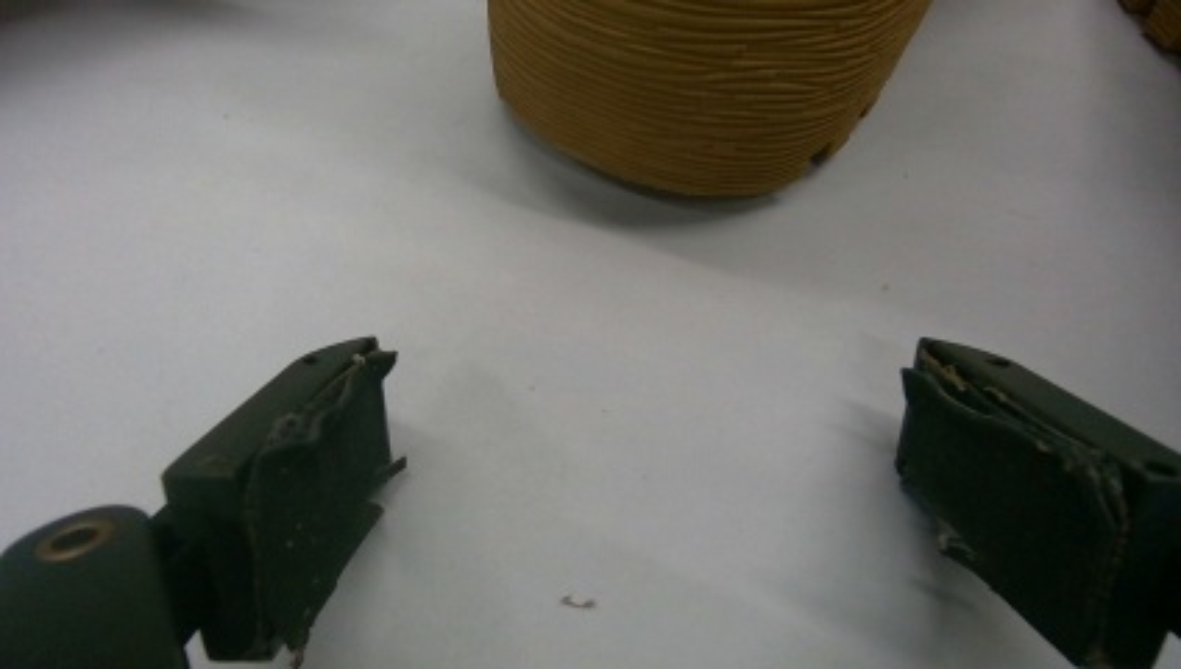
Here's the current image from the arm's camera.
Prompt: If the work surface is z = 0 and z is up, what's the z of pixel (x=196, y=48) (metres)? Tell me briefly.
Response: It's 0.000 m up.

